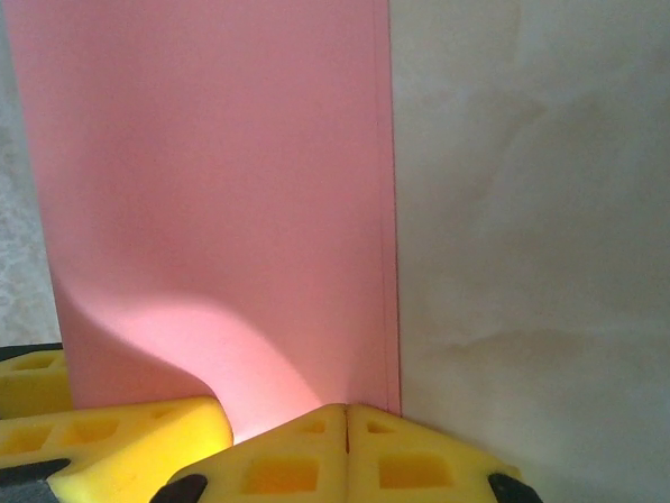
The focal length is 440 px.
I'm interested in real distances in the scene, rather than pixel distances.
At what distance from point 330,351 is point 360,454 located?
21 mm

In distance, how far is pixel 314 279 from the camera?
0.08 meters

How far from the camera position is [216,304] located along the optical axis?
96 millimetres

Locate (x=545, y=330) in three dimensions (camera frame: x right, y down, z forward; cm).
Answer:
(2.9, 1.1, 6.0)

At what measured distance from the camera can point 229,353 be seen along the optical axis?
9.9cm

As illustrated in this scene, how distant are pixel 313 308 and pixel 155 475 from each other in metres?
0.05

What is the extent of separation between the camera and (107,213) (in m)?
0.10

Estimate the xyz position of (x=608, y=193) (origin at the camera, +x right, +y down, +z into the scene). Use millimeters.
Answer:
(32, -7, 51)

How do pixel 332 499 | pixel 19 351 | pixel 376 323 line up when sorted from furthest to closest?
1. pixel 19 351
2. pixel 376 323
3. pixel 332 499

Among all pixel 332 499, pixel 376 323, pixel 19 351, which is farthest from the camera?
pixel 19 351

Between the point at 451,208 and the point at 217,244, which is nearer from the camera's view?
the point at 451,208

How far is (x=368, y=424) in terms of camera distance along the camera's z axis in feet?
0.26

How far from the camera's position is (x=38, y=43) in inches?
3.65

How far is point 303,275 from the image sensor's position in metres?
0.08

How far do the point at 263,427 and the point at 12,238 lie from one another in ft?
0.81

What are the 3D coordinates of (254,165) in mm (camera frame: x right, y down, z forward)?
(-15, -16, 83)

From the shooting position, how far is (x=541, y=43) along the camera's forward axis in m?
0.05

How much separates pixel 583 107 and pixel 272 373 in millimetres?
74

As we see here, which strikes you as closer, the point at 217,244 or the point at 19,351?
the point at 217,244

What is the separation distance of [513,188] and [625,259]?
16 millimetres

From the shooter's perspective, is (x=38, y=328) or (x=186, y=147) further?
(x=38, y=328)

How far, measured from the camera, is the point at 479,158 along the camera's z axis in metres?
0.06

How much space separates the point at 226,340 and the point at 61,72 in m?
0.07
